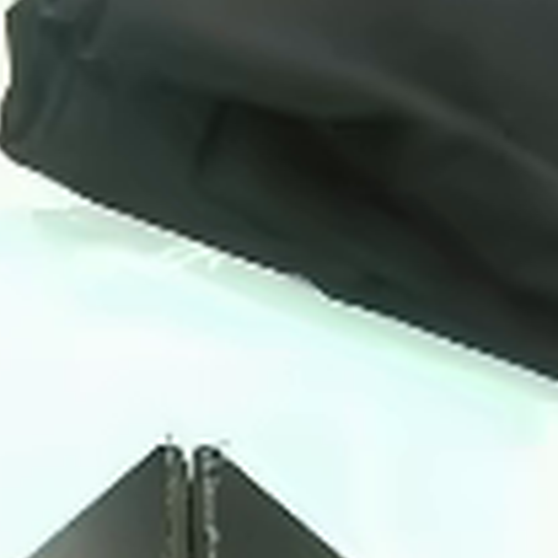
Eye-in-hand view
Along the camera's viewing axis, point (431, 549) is 45 cm out.
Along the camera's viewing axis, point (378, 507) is 44 cm out.
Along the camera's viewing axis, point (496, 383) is 48 cm out.
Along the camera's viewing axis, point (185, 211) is 40 cm out.
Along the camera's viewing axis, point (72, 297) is 39 cm out.
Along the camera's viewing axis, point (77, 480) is 38 cm out.
